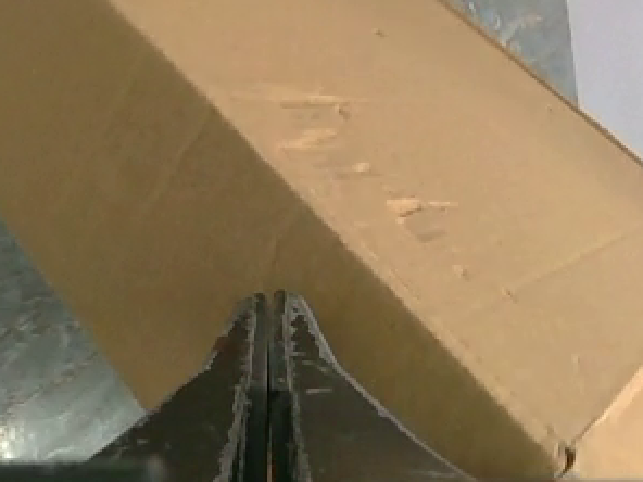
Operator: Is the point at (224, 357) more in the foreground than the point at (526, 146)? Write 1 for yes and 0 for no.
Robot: 1
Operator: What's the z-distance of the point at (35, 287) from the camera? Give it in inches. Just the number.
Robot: 9.9
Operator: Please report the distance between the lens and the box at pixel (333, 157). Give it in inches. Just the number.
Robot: 6.7
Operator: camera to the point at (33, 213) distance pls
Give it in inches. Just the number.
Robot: 7.4
